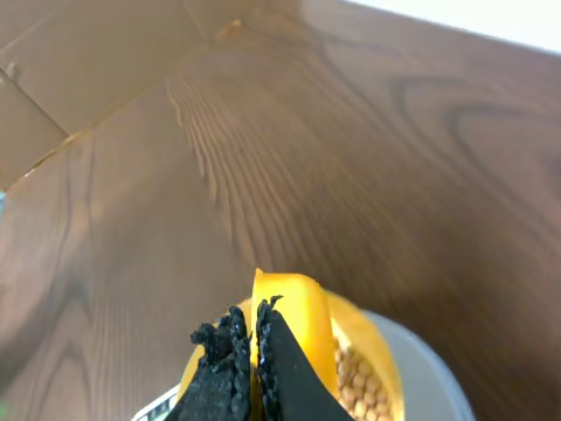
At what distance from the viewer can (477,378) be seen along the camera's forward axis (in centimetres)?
23.1

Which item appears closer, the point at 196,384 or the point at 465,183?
the point at 196,384

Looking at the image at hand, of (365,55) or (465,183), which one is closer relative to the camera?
(465,183)

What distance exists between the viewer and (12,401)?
1.231 ft

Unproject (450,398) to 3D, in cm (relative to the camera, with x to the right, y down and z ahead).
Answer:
(8.4, 9.4, 19.9)

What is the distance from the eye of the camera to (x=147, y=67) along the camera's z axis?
799mm

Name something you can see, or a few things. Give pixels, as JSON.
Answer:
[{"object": "bright yellow scoop", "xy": [297, 322]}]

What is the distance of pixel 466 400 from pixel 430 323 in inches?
1.92

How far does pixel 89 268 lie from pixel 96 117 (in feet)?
1.576

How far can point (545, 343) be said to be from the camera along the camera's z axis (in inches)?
9.06

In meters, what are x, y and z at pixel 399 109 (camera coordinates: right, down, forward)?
(0.123, -0.106, 0.412)

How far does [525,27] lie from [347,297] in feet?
1.041

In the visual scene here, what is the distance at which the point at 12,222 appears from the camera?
0.683 m

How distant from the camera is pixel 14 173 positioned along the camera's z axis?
822 millimetres

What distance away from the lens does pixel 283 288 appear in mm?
159

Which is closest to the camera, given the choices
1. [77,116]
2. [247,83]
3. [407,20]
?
[407,20]

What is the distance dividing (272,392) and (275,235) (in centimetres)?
30.8

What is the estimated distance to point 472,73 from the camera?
0.400m
